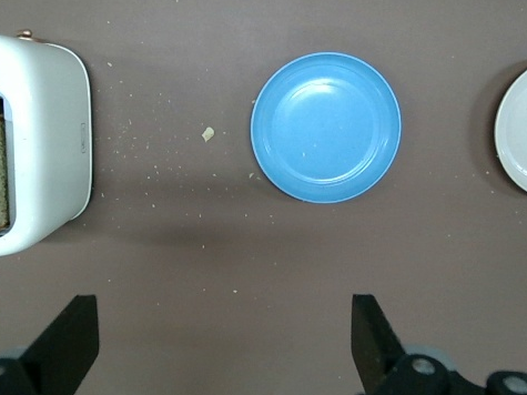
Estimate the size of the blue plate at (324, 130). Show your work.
True size ≈ 19.9 cm
Edges: (326, 52), (326, 202)
Size in pixels = 202 - 52 = 150 px
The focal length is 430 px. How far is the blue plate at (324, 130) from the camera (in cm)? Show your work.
Depth = focal length × true size / size in pixels = 430 × 19.9 / 150 = 57.0 cm
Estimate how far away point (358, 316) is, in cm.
14.0
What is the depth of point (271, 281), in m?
0.607
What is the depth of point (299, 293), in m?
0.611
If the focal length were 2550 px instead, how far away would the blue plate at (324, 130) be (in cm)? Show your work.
Depth = focal length × true size / size in pixels = 2550 × 19.9 / 150 = 338.3 cm
